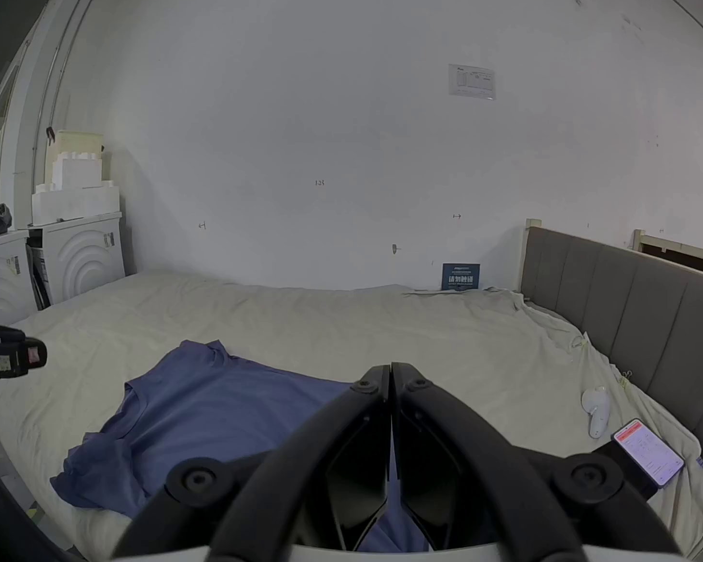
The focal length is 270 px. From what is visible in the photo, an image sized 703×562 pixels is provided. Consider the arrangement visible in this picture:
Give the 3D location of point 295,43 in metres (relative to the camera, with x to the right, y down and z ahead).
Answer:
(-0.322, -1.104, 0.958)

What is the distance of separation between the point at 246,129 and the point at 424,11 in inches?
40.77

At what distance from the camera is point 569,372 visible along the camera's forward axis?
0.49 m

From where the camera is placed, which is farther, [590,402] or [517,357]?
[517,357]

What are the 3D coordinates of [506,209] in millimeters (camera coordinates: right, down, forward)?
(700, -315, 1072)

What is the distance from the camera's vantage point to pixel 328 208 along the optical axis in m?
1.18

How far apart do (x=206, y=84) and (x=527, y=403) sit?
180.2 centimetres

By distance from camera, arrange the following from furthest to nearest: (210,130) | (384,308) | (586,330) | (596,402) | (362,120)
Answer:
(210,130)
(362,120)
(384,308)
(586,330)
(596,402)

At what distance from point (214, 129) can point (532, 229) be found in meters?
1.57

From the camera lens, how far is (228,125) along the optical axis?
44.25 inches

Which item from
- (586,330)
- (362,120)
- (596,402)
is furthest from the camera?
(362,120)

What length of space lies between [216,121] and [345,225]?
2.826ft

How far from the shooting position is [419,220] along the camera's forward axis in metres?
1.15

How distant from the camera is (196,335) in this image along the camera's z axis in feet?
2.46

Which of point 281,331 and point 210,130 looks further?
point 210,130

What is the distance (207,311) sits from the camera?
3.030ft

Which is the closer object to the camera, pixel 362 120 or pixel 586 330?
pixel 586 330

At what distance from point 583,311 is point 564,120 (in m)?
0.99

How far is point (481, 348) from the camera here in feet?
2.18

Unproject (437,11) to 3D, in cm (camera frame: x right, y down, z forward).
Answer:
(35.2, -126.8, 81.5)

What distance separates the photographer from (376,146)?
3.525 ft

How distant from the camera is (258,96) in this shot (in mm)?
1064

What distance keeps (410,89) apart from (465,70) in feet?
0.93
